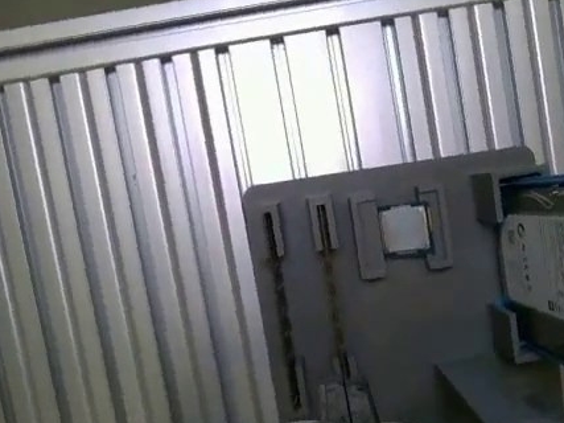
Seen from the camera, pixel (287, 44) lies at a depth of 36.8cm.
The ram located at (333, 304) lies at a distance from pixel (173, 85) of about 19.0cm.
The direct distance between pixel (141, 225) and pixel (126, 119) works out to 7.5cm.
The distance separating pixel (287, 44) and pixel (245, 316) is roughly 19.4cm.
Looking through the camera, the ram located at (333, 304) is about 36.3cm away.
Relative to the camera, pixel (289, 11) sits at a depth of 36.8cm.
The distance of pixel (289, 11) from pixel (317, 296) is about 20.0cm.
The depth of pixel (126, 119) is 37.4cm.
